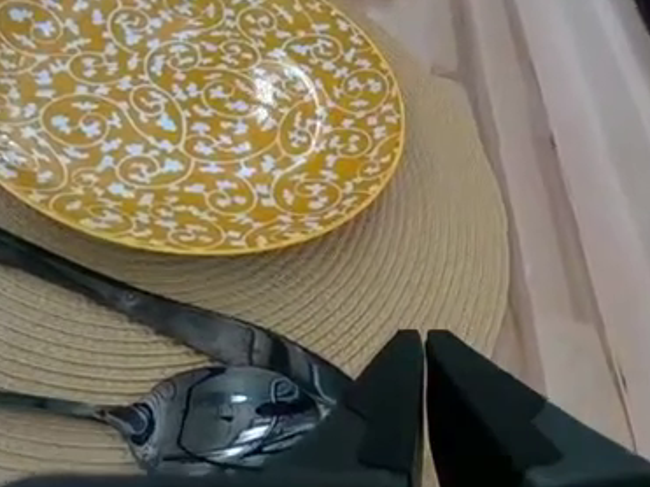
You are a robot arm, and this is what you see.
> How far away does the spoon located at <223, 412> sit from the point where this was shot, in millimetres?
Close to 207 millimetres.
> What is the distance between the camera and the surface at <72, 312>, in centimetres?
Somewhere near 22 centimetres.
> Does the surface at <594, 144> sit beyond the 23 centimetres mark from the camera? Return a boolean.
True
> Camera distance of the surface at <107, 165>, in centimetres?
The depth is 26 centimetres.
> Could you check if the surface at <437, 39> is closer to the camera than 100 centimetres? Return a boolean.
True
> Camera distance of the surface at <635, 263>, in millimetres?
About 319 millimetres.
